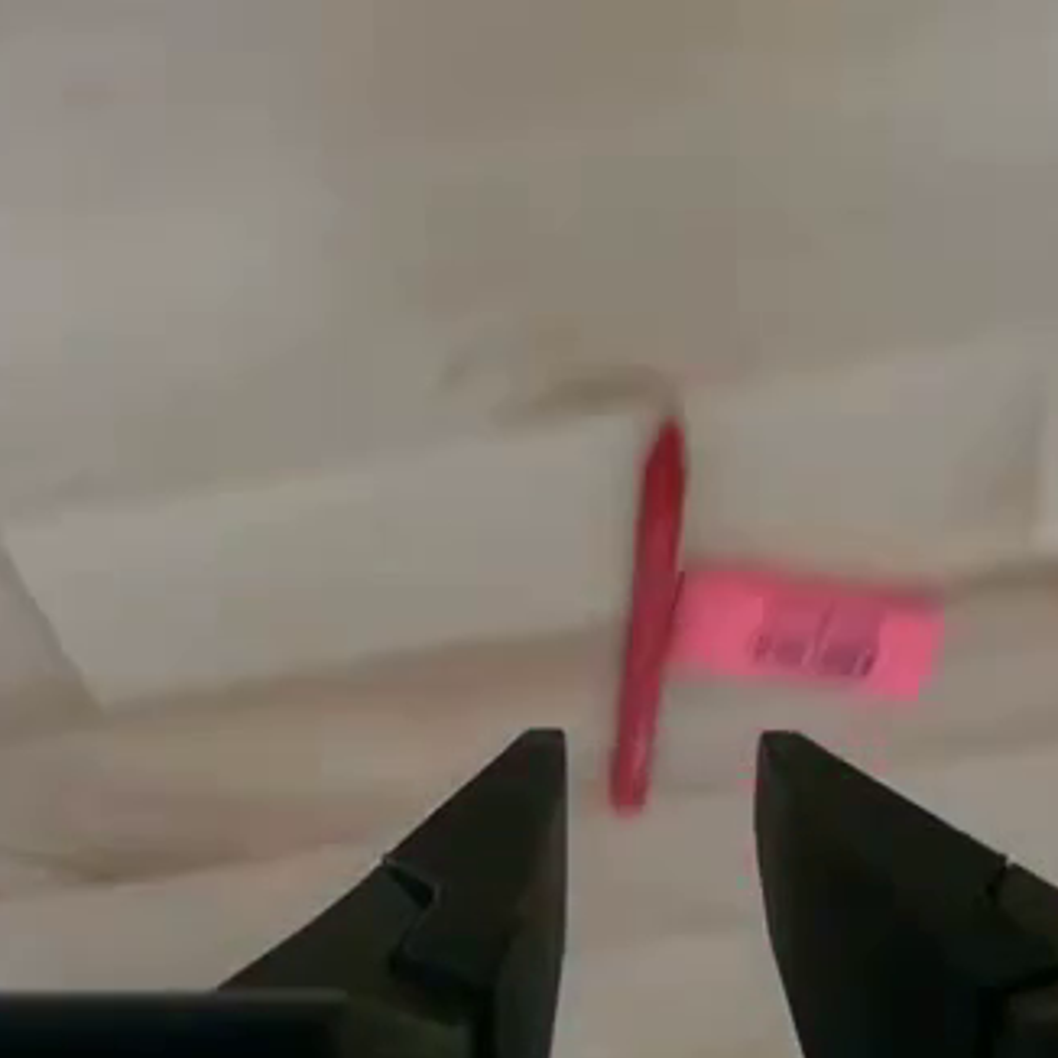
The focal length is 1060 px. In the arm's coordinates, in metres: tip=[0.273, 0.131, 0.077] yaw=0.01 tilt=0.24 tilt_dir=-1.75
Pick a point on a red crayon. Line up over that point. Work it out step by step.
Red crayon: at (657, 556)
Spot straight below the gripper: (658, 415)
Offset right in the picture ≈ 0.001 m
Offset up in the picture ≈ -0.025 m
Picture right, in the arm's axes = (cos(yaw), sin(yaw)) = (cos(0.01), sin(0.01)) = (1.000, 0.010)
Picture up, in the arm's axes = (-sin(yaw), cos(yaw)) = (-0.010, 1.000)
Move = offset right * picture right + offset up * picture up = 0.001 * (1.000, 0.010) + (-0.025) * (-0.010, 1.000) = (0.001, -0.025) m
New position = tip + move = (0.273, 0.131) + (0.001, -0.025) = (0.274, 0.106) m
Length of the move = sqrt(0.001^2 + (-0.025)^2) = 0.025 m
Lined up already (within 0.02 m)? 0.025 >= 0.02, so no
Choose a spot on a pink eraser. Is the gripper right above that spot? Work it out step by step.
Pink eraser: at (780, 627)
Spot straight below the gripper: (658, 415)
Offset right in the picture ≈ 0.026 m
Offset up in the picture ≈ -0.040 m
Picture right, in the arm's axes = (cos(yaw), sin(yaw)) = (cos(0.01), sin(0.01)) = (1.000, 0.010)
Picture up, in the arm's axes = (-sin(yaw), cos(yaw)) = (-0.010, 1.000)
Move = offset right * picture right + offset up * picture up = 0.026 * (1.000, 0.010) + (-0.040) * (-0.010, 1.000) = (0.026, -0.040) m
New position = tip + move = (0.273, 0.131) + (0.026, -0.040) = (0.299, 0.091) m
Length of the move = sqrt(0.026^2 + (-0.040)^2) = 0.048 m
Lined up (within 0.02 m)? 0.048 >= 0.02, so no
